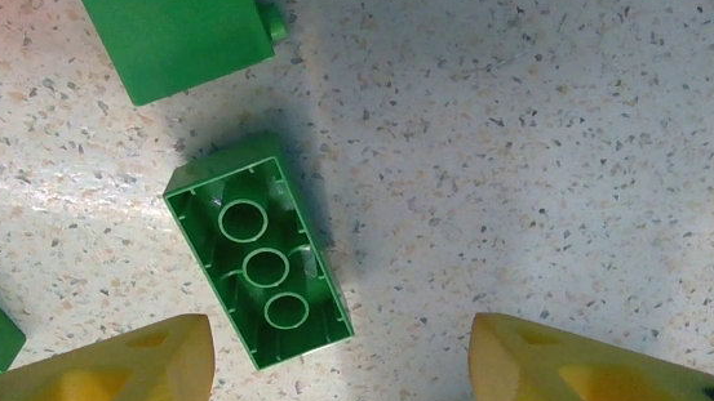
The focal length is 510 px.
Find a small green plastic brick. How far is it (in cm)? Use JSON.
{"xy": [235, 204], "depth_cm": 14.2}
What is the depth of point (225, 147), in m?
0.149
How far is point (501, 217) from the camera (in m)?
0.170
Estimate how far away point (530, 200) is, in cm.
16.9
